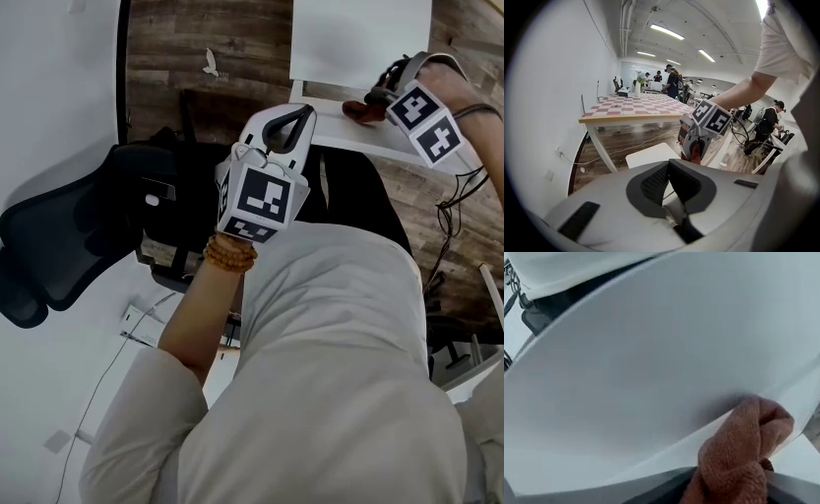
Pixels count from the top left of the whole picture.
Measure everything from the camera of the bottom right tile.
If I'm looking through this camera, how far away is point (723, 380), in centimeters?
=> around 8.7 cm
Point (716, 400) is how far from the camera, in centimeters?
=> around 9.8 cm
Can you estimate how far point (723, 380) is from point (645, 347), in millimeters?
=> around 49 mm
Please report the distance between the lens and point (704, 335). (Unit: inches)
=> around 2.6 in
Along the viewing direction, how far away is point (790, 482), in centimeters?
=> around 5.2 cm
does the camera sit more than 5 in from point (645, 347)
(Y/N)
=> N
